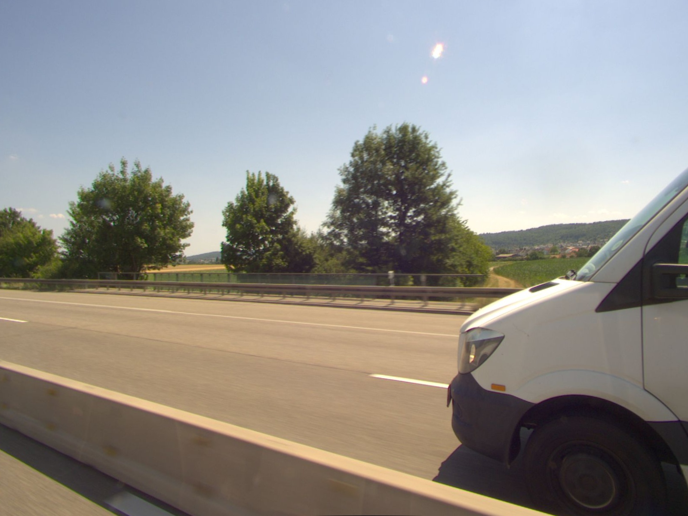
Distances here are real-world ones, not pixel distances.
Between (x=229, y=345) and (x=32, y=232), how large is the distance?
43.7m

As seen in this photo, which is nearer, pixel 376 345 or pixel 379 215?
pixel 376 345

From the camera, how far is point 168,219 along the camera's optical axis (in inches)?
1321

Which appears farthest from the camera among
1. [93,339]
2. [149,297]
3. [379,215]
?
[379,215]

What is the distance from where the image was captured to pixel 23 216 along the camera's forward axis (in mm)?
45257

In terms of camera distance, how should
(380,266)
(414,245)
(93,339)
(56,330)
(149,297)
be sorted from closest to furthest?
1. (93,339)
2. (56,330)
3. (149,297)
4. (414,245)
5. (380,266)

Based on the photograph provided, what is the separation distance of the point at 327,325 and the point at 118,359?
5.14 meters

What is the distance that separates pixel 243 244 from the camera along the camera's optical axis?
3310 centimetres

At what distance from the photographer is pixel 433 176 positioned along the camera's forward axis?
84.7 feet

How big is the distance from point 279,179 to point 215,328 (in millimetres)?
25820

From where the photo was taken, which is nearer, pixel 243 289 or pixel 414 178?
pixel 243 289

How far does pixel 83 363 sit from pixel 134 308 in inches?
391

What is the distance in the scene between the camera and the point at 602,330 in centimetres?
238

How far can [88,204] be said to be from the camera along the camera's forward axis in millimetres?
32988

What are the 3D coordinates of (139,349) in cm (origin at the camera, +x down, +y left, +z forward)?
(167, 386, 817)

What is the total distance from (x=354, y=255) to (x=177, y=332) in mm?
17149

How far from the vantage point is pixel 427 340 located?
8.89 metres

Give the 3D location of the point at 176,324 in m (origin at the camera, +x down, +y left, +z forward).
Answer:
(1.73, 4.47, 11.57)

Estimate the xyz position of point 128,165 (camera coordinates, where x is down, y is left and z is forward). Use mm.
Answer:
(-6463, 15728, 31914)

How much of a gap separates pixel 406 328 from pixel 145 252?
2709 cm

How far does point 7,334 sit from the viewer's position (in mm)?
10298

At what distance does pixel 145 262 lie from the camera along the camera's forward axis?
3409 centimetres

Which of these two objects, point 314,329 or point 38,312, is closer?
point 314,329
